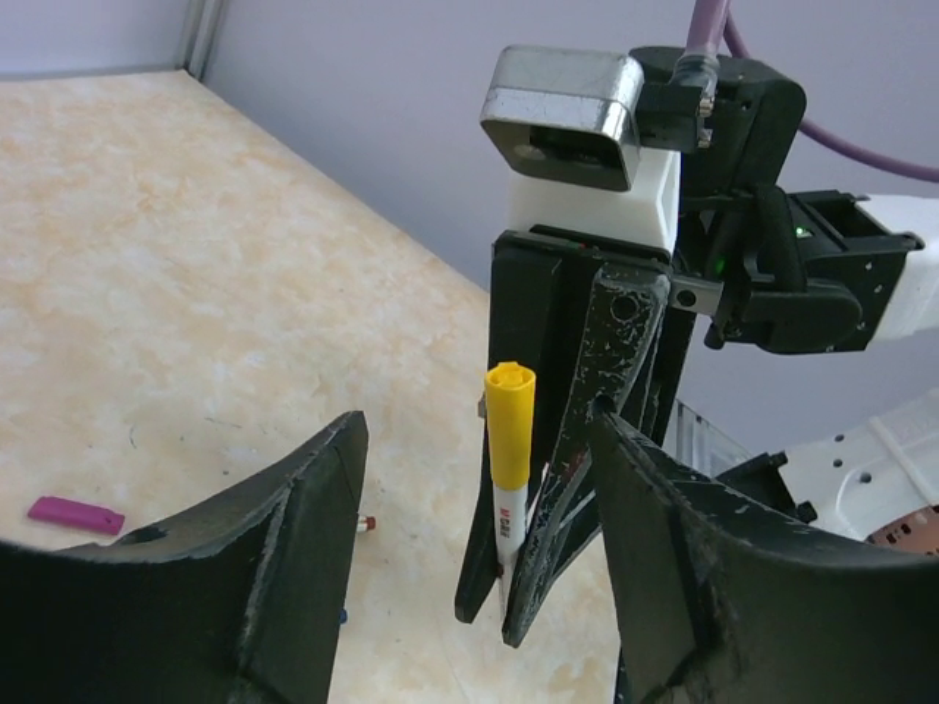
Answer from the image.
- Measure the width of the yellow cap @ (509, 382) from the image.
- 0.011 m
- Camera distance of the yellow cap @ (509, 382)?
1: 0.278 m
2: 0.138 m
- 2
